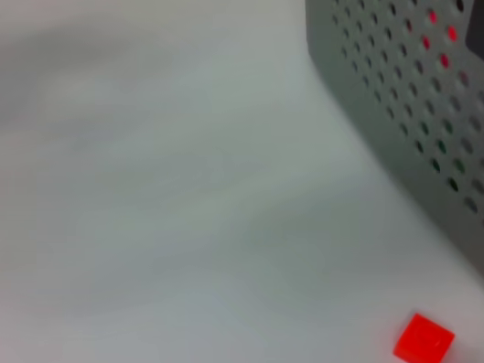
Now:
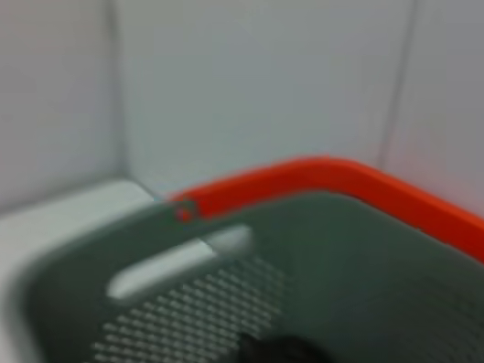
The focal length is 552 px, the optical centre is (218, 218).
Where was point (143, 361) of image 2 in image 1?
out of view
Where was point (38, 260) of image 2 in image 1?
out of view
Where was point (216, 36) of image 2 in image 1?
out of view
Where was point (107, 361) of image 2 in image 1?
out of view
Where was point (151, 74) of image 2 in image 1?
out of view
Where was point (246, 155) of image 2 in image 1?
out of view
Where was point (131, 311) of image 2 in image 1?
out of view
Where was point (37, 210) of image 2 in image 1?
out of view
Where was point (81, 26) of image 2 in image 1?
out of view
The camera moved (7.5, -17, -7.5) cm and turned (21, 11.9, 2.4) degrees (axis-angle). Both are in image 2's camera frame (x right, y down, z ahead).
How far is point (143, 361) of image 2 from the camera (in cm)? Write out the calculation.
In image 1: out of view, so can't triangulate
Depth by eye ~ 40.0 cm
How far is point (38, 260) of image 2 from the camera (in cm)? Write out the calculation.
In image 1: out of view, so can't triangulate
Depth by eye ~ 30.2 cm
